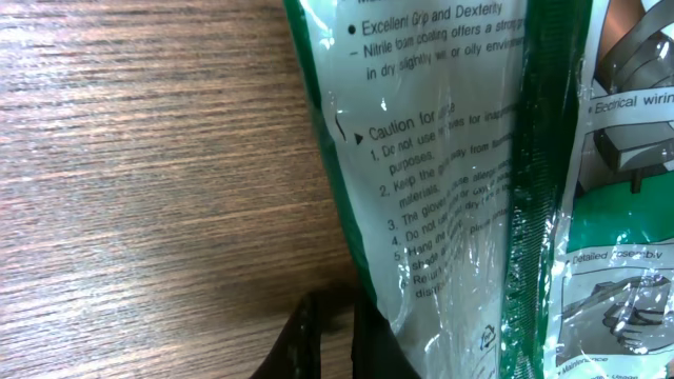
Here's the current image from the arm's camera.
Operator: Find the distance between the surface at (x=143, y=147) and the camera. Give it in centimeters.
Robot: 7.4 centimeters
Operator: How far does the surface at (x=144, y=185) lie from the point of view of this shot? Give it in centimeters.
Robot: 7.7 centimeters
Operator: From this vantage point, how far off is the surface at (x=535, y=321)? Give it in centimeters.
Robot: 10.4 centimeters
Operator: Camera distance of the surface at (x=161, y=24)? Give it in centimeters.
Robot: 6.8 centimeters
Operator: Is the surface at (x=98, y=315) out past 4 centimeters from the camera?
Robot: Yes
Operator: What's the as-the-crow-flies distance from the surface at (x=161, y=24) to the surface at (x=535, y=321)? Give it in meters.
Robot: 0.127 meters
